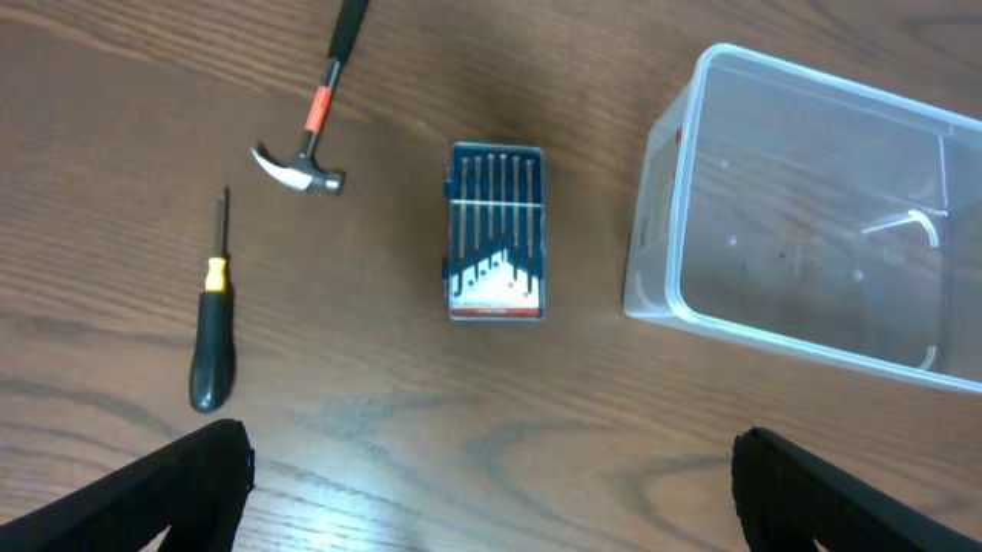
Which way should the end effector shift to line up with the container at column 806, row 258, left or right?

right

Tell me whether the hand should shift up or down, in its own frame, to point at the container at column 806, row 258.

down

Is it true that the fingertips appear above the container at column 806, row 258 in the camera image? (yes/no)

no

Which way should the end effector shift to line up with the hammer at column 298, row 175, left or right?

left

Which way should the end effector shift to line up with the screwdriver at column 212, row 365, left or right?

left

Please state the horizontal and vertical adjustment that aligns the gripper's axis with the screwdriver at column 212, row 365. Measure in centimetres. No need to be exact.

left 18cm, down 12cm

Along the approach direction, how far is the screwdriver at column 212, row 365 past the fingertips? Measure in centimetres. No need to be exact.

approximately 19cm

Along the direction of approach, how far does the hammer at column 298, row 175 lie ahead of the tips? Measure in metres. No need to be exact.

approximately 0.28m

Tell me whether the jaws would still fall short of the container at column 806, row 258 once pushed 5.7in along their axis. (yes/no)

yes

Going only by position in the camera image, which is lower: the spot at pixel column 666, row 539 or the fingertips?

the spot at pixel column 666, row 539

